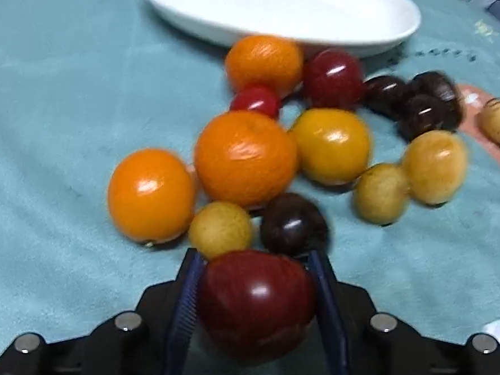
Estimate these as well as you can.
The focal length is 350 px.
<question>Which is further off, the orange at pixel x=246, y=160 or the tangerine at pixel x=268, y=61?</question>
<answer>the tangerine</answer>
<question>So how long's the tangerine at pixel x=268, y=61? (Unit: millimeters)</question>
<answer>roughly 45 mm</answer>
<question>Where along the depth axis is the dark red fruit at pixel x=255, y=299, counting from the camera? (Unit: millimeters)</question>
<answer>roughly 89 mm</answer>
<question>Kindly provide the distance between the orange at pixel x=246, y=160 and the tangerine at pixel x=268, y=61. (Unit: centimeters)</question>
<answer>roughly 7.2 cm</answer>
